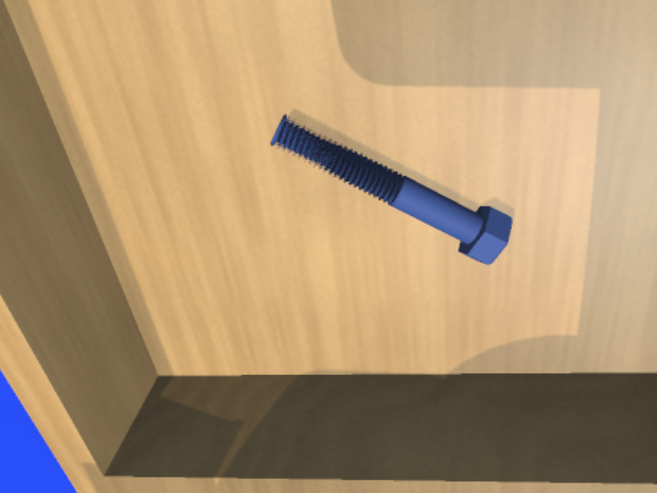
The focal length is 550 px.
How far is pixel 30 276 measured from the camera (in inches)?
3.79

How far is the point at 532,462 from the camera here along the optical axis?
0.10 meters

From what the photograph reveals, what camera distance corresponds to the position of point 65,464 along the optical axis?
0.370 feet

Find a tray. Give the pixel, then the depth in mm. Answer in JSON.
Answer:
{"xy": [336, 303], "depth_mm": 117}

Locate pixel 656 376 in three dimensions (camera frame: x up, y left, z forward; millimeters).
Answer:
(-28, -72, 114)

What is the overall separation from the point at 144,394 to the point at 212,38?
8.1cm

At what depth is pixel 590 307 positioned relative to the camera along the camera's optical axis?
0.11 metres

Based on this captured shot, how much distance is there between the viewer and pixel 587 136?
90 mm

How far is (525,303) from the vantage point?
0.11 m

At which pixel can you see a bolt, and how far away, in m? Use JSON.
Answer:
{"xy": [402, 193], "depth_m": 0.093}

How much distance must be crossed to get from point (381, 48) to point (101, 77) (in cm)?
4.8

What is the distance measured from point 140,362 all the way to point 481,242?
0.08m

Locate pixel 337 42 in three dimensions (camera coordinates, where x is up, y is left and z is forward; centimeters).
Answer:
(3.2, -0.2, 8.8)

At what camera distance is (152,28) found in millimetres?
92

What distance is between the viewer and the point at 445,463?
0.340 feet
